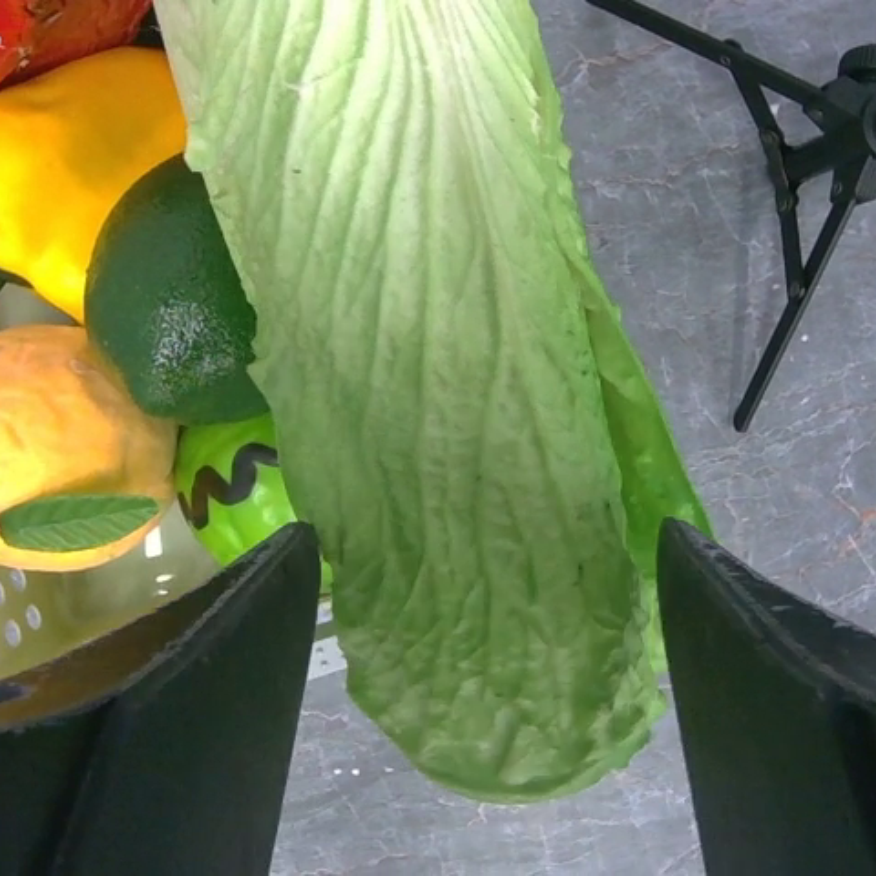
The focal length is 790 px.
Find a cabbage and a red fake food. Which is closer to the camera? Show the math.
Cabbage: pixel (486, 479), depth ≈ 13.5 cm
Red fake food: pixel (19, 37), depth ≈ 19.7 cm
Compare the depths: 13.5 < 19.7
Closer: cabbage
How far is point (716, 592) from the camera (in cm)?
10.8
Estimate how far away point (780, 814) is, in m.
0.09
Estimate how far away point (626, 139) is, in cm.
31.9
